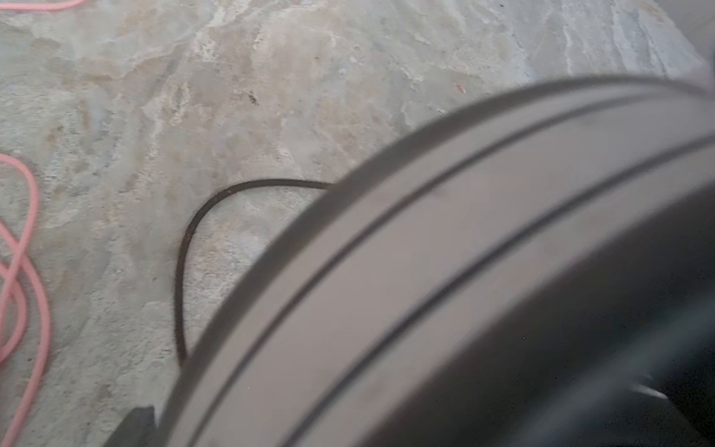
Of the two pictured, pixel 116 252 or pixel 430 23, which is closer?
pixel 116 252

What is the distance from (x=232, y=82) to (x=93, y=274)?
0.146m

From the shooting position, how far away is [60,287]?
181 millimetres

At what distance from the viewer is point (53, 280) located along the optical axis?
0.180 m

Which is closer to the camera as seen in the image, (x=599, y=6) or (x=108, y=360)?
(x=108, y=360)

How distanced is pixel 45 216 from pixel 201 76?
12.8 cm

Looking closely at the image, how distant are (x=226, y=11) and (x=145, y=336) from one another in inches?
8.64

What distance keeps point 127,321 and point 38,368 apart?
0.042 meters

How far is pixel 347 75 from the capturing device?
314mm

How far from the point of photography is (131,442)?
75 millimetres

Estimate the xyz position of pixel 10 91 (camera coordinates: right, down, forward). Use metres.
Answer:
(-0.199, -0.071, 0.195)

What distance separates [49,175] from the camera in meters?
0.193

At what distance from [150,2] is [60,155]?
4.98 inches

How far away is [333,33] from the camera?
1.058ft

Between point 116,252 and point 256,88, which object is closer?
point 116,252

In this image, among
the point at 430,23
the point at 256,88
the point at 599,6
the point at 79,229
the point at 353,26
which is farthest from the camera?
the point at 599,6

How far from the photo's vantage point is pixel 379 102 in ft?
1.042

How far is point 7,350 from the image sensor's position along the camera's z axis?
0.527 feet

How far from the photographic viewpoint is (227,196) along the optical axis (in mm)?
238

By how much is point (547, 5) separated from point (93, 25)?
1.413 ft

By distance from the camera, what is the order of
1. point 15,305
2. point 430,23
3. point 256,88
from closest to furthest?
point 15,305 → point 256,88 → point 430,23

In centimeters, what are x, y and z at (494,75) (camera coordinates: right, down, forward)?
(11.0, -11.9, 38.6)

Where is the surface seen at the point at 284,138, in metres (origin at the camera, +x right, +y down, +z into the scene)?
(-0.050, -0.053, 0.270)
